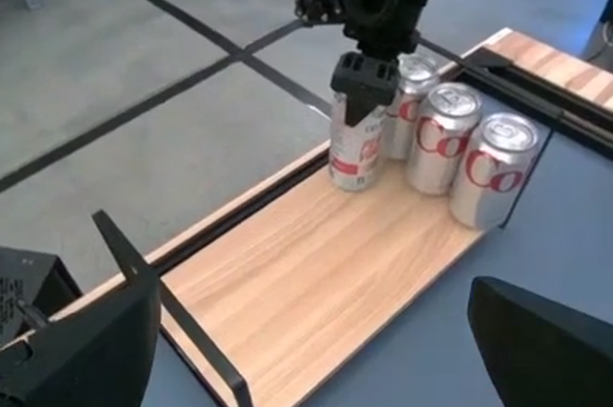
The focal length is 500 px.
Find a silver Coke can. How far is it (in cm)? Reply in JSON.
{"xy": [416, 68], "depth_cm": 56.3}
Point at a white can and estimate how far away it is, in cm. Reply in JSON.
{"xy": [354, 141], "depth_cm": 54.8}
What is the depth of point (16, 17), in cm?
262.7
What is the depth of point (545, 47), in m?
0.885
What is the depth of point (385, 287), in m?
0.531
